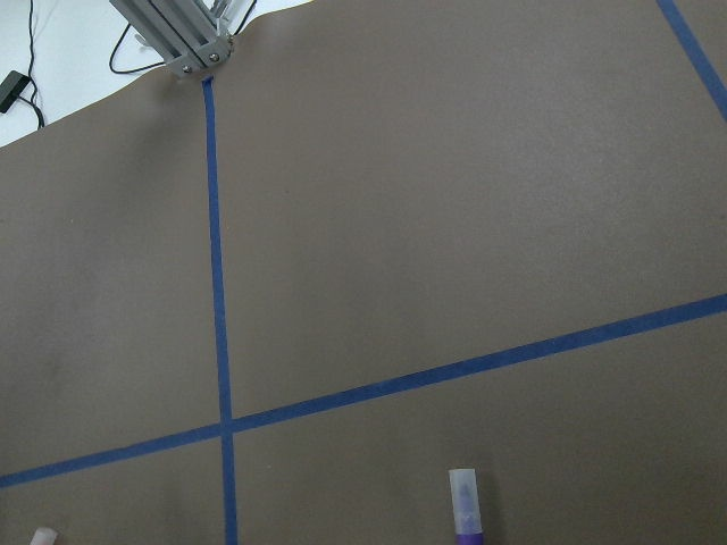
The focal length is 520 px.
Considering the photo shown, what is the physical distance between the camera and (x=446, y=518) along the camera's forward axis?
319mm

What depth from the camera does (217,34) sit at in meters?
0.520

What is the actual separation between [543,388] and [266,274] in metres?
0.230

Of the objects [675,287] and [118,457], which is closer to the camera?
[675,287]

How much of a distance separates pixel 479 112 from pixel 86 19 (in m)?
0.777

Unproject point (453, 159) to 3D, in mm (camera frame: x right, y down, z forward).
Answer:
(70, -86, 406)

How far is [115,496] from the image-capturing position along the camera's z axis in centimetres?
40.6

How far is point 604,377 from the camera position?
1.035 feet

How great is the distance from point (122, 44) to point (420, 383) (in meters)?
0.748

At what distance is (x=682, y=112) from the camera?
0.356 metres

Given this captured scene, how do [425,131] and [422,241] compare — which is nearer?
[422,241]

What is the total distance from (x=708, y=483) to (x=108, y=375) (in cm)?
44.0

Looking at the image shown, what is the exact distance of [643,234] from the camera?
337mm

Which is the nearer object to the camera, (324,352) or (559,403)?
(559,403)

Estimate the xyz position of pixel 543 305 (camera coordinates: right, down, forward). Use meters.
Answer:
(0.118, 0.023, 0.343)

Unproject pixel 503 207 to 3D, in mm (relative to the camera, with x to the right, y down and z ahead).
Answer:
(101, -46, 378)

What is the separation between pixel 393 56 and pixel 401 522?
0.375 m

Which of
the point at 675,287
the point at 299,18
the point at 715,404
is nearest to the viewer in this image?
the point at 715,404

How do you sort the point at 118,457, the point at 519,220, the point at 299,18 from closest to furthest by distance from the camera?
the point at 519,220 < the point at 118,457 < the point at 299,18

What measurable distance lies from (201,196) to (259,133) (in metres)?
0.080

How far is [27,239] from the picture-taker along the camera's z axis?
55.6 cm

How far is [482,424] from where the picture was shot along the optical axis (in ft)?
1.084

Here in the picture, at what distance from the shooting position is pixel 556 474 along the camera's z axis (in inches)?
12.07
